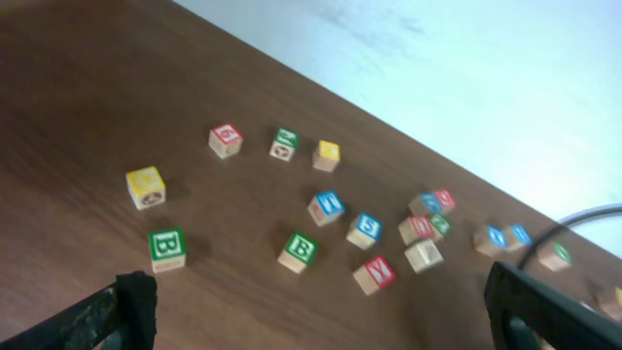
The yellow-topped cube at column 327, row 155 is roughly 1.5 inches across.
The direct distance between the green-faced block at column 301, row 247 and the yellow-topped cube at column 327, row 155 works out to 6.1 inches.
Looking through the camera, the green-faced block at column 301, row 247 is about 14.1 inches away.
The estimated width of the green-faced block at column 301, row 247 is 1.3 inches.
